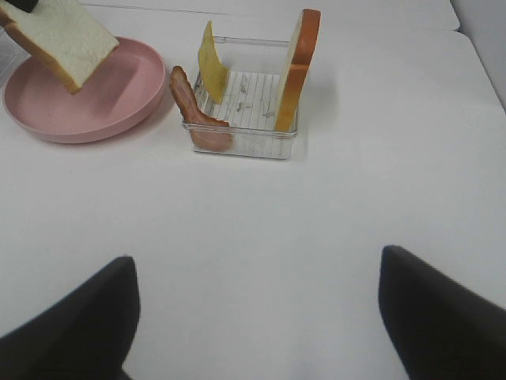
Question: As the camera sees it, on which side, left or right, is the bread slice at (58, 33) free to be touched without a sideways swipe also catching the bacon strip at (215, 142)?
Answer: left

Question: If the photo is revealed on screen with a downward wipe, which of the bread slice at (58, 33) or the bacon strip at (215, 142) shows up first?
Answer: the bread slice

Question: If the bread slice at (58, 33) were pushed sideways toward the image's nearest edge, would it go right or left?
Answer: left

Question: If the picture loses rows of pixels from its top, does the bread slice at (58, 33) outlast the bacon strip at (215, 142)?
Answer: no

